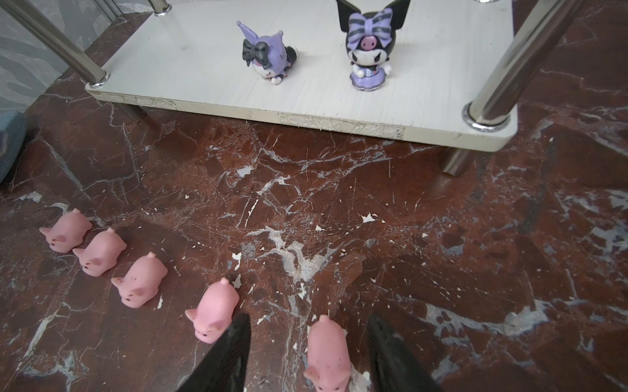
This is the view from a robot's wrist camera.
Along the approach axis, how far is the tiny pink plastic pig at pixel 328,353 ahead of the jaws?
3.4 cm or so.
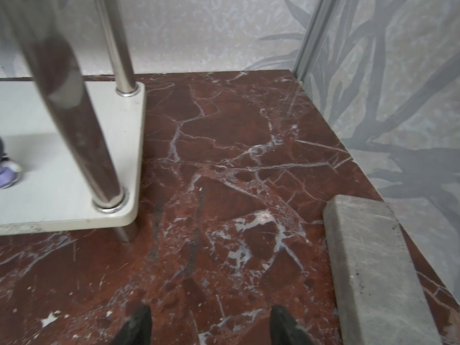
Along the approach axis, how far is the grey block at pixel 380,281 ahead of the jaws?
8.0 cm or so.
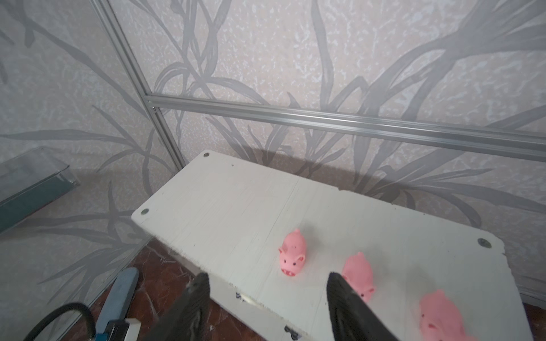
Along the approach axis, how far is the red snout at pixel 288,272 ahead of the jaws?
9.2 cm or so.
